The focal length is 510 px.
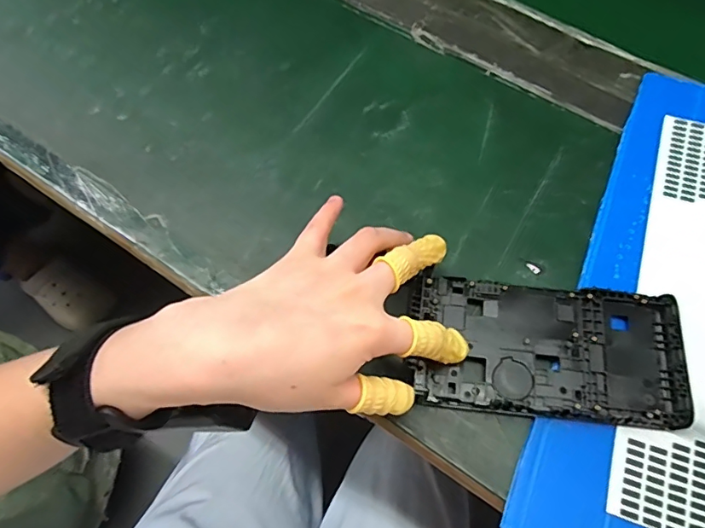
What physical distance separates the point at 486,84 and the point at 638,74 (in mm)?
118

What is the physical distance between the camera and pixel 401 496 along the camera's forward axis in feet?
1.55

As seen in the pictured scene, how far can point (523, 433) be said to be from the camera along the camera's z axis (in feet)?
0.89

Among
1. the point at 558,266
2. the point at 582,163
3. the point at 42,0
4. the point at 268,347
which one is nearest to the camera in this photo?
the point at 268,347

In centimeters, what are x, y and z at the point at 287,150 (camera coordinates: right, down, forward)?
(-4.5, -7.9, 36.0)

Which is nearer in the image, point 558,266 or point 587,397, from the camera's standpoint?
point 587,397

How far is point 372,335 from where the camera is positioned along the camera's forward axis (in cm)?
22.6

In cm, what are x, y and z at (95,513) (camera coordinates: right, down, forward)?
(-35.8, 34.8, 72.3)

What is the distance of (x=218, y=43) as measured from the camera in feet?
1.35

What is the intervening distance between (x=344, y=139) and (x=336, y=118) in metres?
0.02

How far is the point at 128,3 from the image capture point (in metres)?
0.43

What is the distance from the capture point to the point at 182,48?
1.336 feet

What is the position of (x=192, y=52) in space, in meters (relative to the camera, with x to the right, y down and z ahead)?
(-0.124, -0.165, 0.406)

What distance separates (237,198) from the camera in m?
0.34

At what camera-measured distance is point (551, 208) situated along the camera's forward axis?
1.099ft

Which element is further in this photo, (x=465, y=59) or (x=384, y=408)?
(x=465, y=59)

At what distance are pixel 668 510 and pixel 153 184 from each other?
1.181 feet

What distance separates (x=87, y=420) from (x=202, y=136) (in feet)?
0.71

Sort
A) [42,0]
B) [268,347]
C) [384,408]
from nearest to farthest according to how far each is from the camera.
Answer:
[268,347]
[384,408]
[42,0]

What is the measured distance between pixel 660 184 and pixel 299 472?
461mm

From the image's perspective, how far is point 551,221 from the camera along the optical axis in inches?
13.01

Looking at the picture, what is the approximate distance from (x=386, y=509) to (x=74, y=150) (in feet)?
1.30

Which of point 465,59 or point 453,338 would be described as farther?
point 465,59
